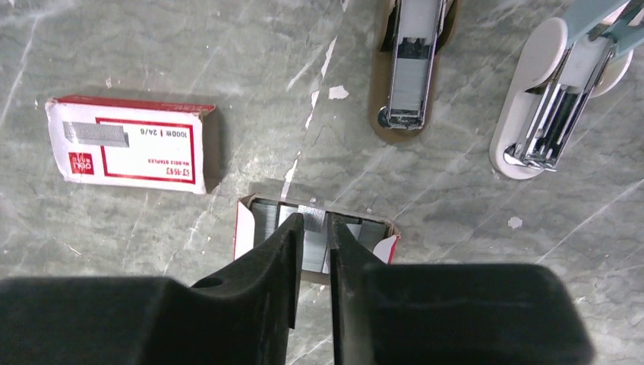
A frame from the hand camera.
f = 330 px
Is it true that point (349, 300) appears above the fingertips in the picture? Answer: No.
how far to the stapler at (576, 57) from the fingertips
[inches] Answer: Roughly 4.8 in.
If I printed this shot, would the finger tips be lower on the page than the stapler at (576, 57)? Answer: Yes.
